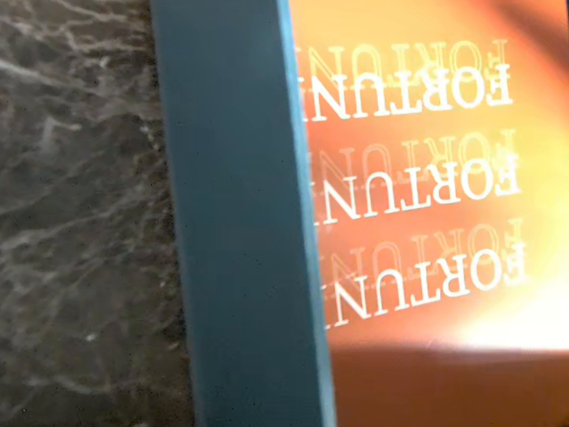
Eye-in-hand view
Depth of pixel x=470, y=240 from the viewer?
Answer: approx. 12.8 cm
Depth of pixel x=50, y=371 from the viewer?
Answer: approx. 11.7 cm
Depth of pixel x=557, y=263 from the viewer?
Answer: approx. 13.4 cm
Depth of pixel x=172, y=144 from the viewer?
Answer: approx. 11.8 cm
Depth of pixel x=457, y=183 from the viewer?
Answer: approx. 12.7 cm
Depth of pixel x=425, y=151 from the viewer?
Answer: approx. 12.4 cm
